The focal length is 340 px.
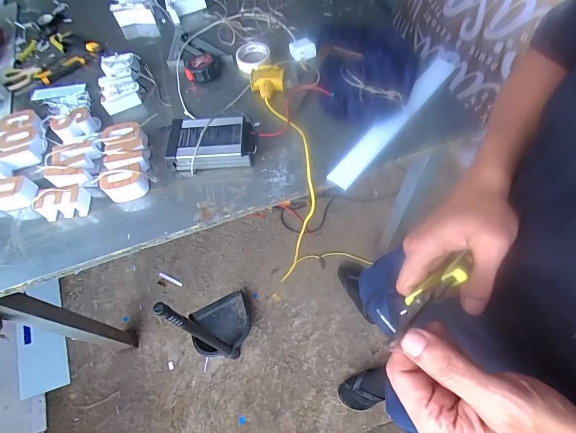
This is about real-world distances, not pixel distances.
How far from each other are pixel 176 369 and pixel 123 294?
1.394ft

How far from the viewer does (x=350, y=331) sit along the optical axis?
1269mm

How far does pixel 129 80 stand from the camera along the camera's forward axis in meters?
0.878

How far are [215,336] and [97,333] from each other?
1.281 feet

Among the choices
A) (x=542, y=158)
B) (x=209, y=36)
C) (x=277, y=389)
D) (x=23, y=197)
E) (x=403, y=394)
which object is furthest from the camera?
(x=277, y=389)

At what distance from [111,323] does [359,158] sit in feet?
4.267

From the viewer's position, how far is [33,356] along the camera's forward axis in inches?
51.01

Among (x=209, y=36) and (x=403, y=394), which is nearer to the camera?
(x=403, y=394)

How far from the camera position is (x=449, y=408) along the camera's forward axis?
200 millimetres

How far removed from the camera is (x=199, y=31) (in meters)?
1.035

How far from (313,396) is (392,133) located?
37.07 inches

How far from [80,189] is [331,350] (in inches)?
38.77

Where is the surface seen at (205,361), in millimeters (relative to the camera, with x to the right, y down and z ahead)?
(-311, 550, 1271)

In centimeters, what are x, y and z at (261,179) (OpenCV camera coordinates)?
(-5.6, -7.9, 72.0)

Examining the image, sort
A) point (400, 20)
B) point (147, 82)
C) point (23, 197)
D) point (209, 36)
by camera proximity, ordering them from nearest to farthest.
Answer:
point (23, 197) → point (147, 82) → point (209, 36) → point (400, 20)

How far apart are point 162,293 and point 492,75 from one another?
1.662 metres

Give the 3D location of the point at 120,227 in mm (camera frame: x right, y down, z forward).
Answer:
(-342, 22, 685)

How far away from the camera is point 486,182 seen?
0.964ft

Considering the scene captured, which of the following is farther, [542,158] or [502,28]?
[502,28]

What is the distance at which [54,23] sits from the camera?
115.5 centimetres

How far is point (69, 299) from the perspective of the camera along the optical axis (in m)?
1.387

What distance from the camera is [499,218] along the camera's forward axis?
0.262m
